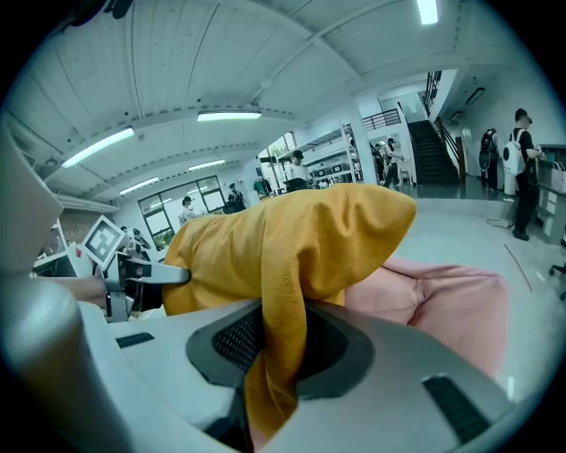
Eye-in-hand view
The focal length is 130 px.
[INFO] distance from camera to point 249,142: 407.7 cm
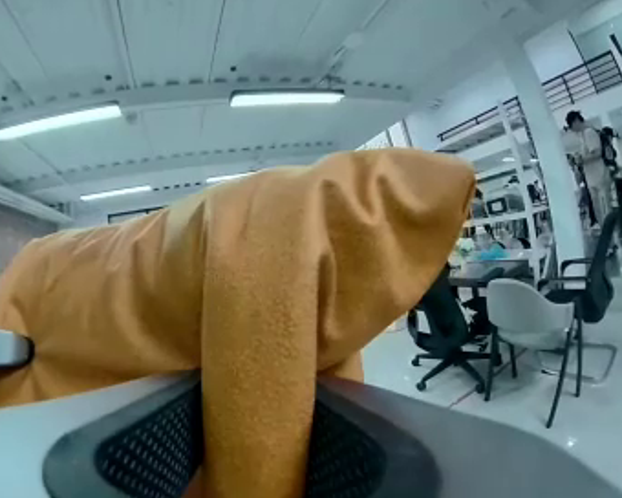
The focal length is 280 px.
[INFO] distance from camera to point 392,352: 253.5 cm
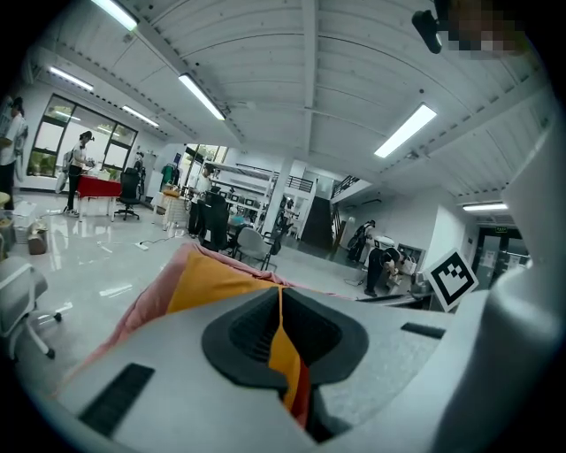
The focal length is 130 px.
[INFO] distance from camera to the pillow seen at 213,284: 27.8 cm
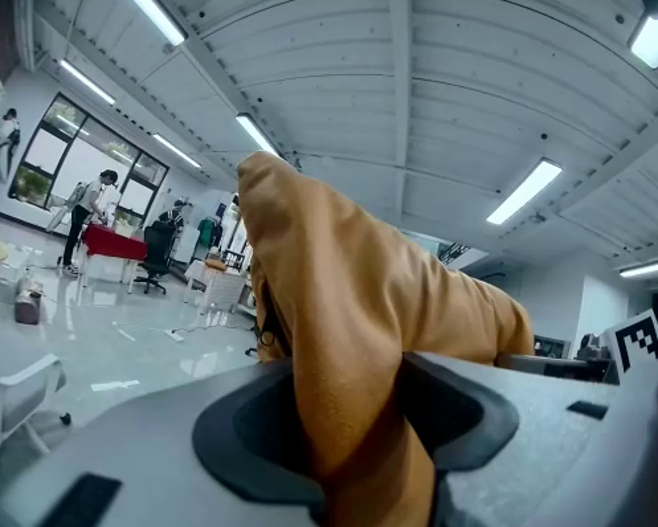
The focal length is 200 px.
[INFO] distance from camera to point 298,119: 214.5 cm
